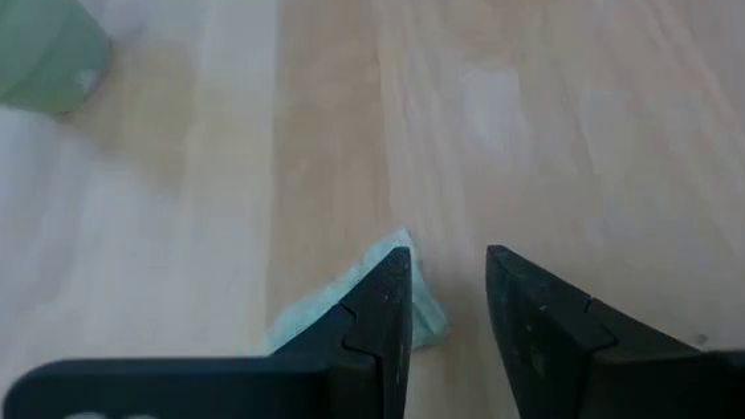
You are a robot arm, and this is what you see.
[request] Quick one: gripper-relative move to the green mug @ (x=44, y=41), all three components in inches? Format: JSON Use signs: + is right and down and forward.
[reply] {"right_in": -7.4, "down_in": -2.0, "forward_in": 4.9}
